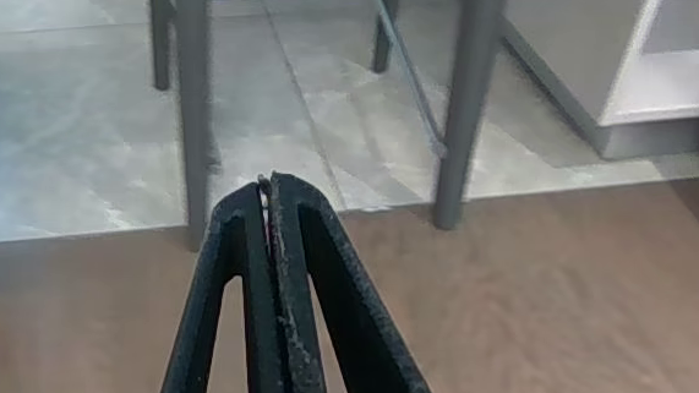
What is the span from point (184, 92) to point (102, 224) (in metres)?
0.284

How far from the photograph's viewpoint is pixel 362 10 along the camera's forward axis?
1679 mm

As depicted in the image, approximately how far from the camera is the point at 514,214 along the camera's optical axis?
1214 mm

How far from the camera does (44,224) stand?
3.556 feet

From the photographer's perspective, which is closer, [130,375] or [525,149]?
[130,375]

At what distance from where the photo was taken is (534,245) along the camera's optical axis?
116.6 cm

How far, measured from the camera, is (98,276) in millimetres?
1023

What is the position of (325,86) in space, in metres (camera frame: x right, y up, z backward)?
(-0.052, 0.197, -1.439)

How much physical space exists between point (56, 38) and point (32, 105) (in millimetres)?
241

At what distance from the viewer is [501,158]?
1319 millimetres

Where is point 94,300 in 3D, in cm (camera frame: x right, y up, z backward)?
(-33.5, -13.6, -99.2)

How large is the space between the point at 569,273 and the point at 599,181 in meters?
0.222

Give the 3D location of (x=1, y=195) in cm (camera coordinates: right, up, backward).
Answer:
(-52.6, 0.4, -112.4)

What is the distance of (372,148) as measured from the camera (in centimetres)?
130.6

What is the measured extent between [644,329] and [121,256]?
2.239 feet

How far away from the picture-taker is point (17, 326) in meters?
0.943

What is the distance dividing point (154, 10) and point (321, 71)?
338 millimetres

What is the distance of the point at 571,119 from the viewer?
1417 mm

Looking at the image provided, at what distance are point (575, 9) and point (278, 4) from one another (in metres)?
0.645
